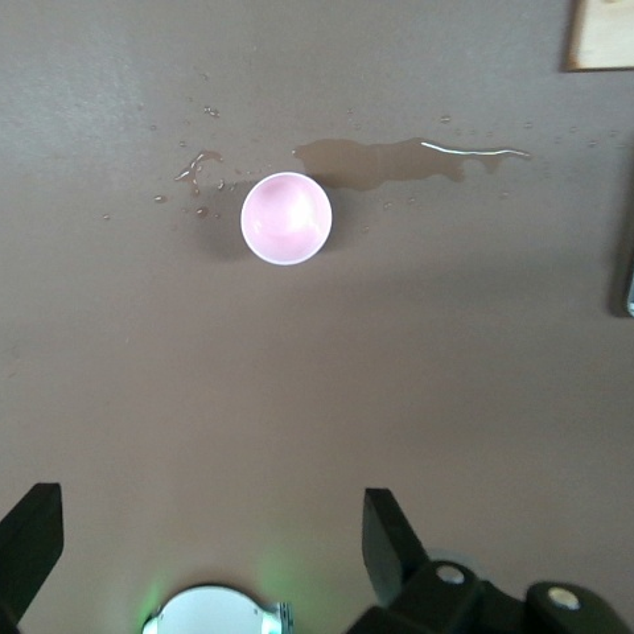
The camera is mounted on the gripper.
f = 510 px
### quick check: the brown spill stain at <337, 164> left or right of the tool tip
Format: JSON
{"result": "right"}

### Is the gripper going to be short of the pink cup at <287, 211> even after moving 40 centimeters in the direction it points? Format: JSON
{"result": false}

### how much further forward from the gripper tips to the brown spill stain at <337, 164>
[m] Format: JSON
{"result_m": 0.349}

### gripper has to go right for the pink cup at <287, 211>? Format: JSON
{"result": true}

